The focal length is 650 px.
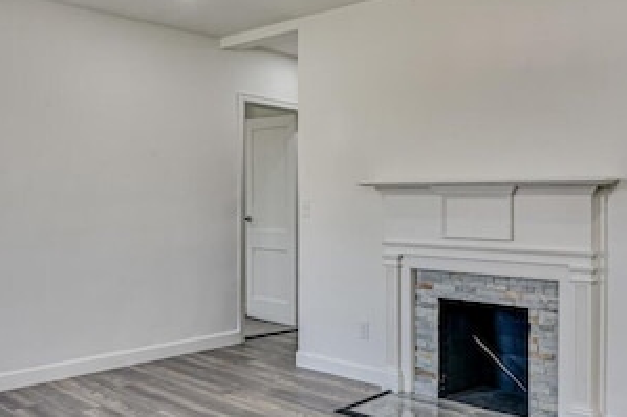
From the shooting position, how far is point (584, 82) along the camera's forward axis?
11.2ft

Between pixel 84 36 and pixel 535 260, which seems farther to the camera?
pixel 84 36

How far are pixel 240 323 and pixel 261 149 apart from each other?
191 cm

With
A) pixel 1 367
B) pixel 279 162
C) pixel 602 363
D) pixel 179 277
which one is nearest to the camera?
pixel 602 363

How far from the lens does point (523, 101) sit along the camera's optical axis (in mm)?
3695

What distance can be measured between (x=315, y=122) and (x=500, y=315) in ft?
6.47

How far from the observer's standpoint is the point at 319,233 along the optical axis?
4908 millimetres

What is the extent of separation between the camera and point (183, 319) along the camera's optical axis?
5.54m

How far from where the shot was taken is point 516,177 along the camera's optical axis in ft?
12.2

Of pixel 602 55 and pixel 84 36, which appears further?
pixel 84 36

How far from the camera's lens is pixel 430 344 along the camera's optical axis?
13.6ft

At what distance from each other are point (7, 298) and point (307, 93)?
2.50 m

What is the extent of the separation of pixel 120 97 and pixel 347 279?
2.23 metres

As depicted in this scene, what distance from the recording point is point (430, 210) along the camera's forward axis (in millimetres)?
4068

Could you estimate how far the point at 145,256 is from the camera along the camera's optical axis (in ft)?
17.5

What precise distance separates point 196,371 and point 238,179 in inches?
67.8

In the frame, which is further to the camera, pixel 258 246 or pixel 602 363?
pixel 258 246

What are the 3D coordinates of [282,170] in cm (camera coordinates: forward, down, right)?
(662, -38, -29)

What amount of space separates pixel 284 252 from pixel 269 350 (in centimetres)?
129

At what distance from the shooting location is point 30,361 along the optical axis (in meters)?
4.77

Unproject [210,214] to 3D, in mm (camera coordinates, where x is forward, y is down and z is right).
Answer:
(5680, 51, -841)

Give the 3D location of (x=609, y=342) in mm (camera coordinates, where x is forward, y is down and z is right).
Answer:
(3318, 722, 1592)

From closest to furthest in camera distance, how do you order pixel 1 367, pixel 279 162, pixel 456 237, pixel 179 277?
pixel 456 237 → pixel 1 367 → pixel 179 277 → pixel 279 162
